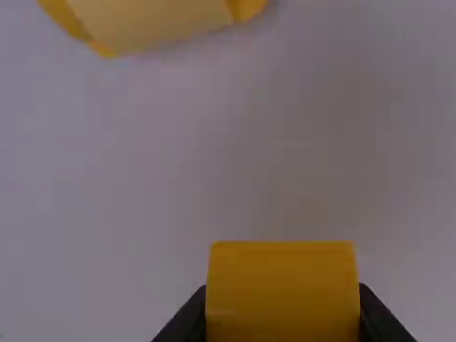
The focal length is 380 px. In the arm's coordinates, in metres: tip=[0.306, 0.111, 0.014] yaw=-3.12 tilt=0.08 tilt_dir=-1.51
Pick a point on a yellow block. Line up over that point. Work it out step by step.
Yellow block: at (283, 302)
Spot straight below the gripper: (287, 305)
Gap right in the picture ≈ 0.000 m
Gap up in the picture ≈ 0.012 m
Picture right, in the arm's axes = (cos(yaw), sin(yaw)) = (cos(-3.12), sin(-3.12)) = (-1.000, -0.022)
Picture up, in the arm's axes = (-sin(yaw), cos(yaw)) = (0.022, -1.000)
Move = gap right × picture right + gap up × picture up = 0.000 × (-1.000, -0.022) + 0.012 × (0.022, -1.000) = (0.000, -0.012) m
Goal = tip + move = (0.306, 0.111) + (0.000, -0.012) = (0.306, 0.099) m
Length of the move = √(0.000² + (-0.012)²) = 0.012 m
Lined up before moving (within 0.02 m)? 0.012 < 0.02, so yes
